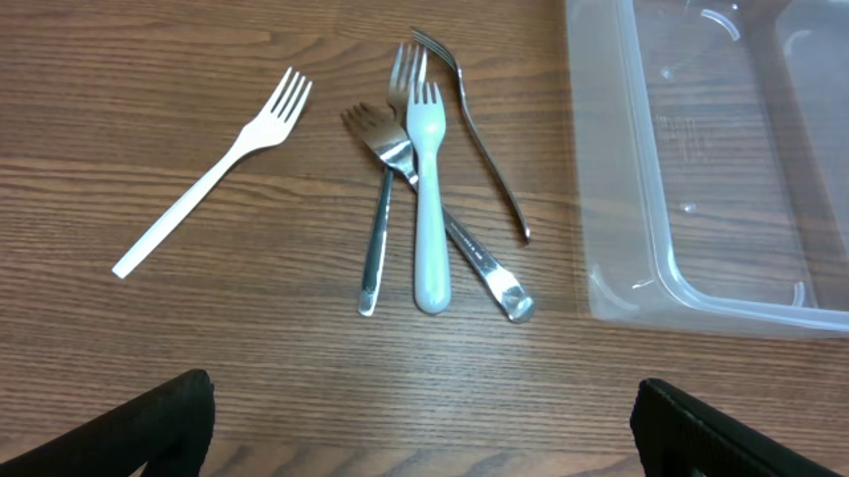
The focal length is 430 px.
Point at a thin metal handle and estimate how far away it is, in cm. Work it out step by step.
Position in the image: (373, 270)
Opposite edges: (365, 316), (390, 169)
Size in the image = √((390 - 365)² + (316 - 169)²) = 149 px
Actual size ≈ 9.8 cm
Depth = focal length × actual size / size in the image = 430 × 9.8 / 149 = 28.3 cm
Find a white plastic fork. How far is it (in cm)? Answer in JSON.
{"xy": [426, 110], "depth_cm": 28.5}
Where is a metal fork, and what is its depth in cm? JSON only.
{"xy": [419, 35], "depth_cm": 33.4}
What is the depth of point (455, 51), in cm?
33.8
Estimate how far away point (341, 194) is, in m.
0.285
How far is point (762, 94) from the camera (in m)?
0.350
